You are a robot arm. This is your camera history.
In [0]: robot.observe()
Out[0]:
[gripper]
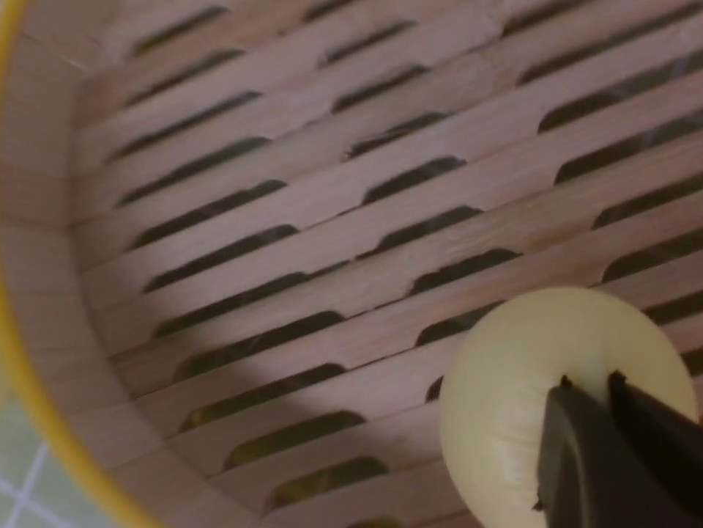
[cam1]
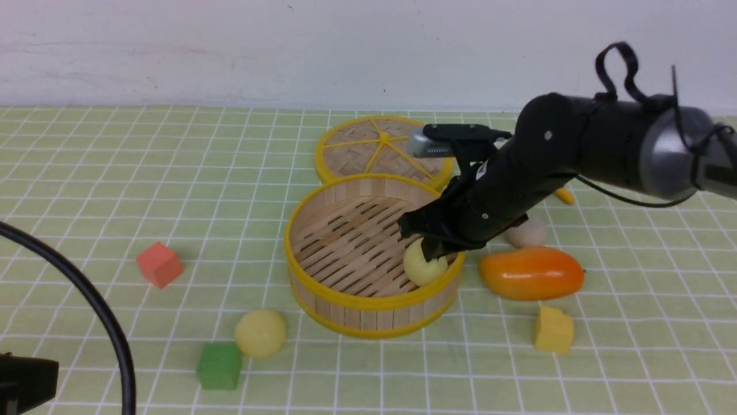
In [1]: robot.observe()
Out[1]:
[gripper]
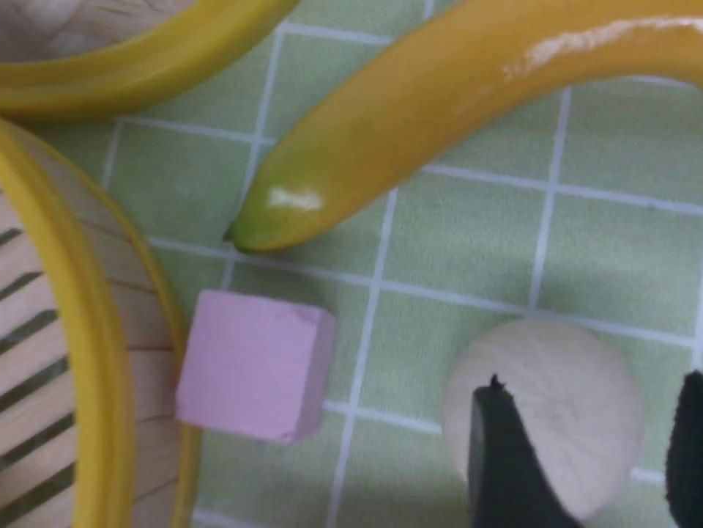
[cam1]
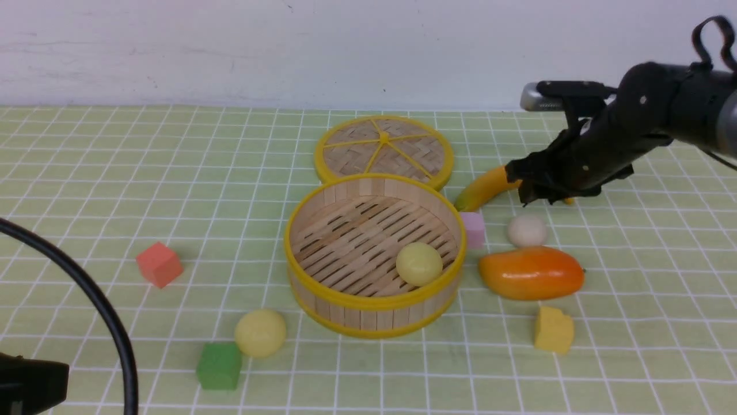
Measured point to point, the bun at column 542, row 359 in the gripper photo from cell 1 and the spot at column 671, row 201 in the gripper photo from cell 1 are 2.8 inches apart.
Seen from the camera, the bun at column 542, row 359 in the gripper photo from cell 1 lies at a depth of 6.8 inches.
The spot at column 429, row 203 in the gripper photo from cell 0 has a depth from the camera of 7.2 inches.
